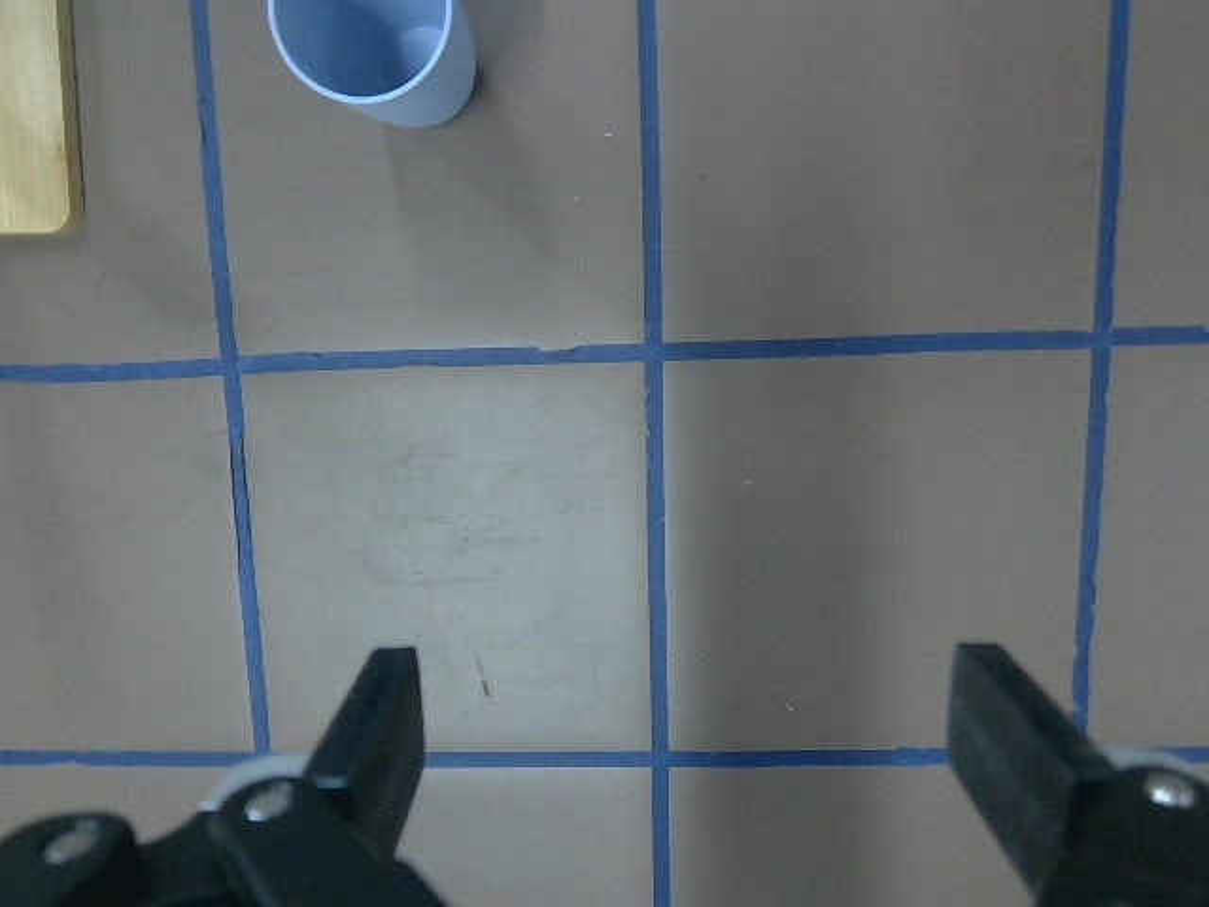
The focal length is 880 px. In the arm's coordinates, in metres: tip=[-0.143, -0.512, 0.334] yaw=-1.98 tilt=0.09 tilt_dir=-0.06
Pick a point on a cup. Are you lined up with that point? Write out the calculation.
Cup: pixel (388, 57)
Spot straight below the gripper: (674, 448)
Offset right in the image ≈ -0.149 m
Offset up in the image ≈ 0.209 m
Image right, in the arm's axes = (cos(yaw), sin(yaw)) = (cos(-1.98), sin(-1.98)) = (-0.398, -0.917)
Image up, in the arm's axes = (-sin(yaw), cos(yaw)) = (0.917, -0.398)
Move = offset right × image right + offset up × image up = -0.149 × (-0.398, -0.917) + 0.209 × (0.917, -0.398) = (0.251, 0.053) m
Goal = tip + move = (-0.143, -0.512) + (0.251, 0.053) = (0.108, -0.459) m
Distance to move = √(0.251² + 0.053²) = 0.257 m
Lined up (within 0.02 m)? 0.257 ≥ 0.02, so no
